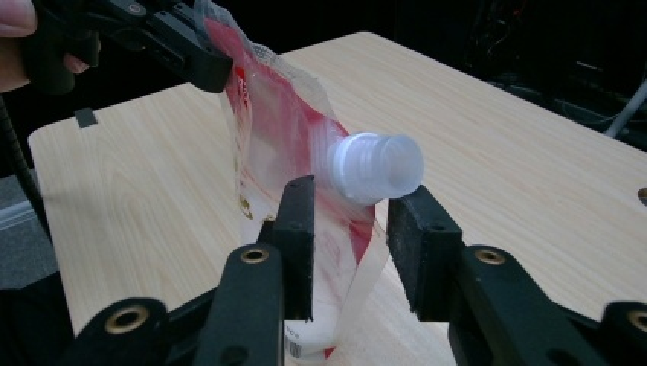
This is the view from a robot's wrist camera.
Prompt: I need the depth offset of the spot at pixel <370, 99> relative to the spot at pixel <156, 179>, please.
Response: ~12.6 centimeters.

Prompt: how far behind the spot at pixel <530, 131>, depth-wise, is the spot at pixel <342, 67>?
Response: ~12.0 centimeters.

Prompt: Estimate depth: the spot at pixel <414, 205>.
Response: ~8.4 centimeters.

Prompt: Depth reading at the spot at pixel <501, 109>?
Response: ~47.6 centimeters.

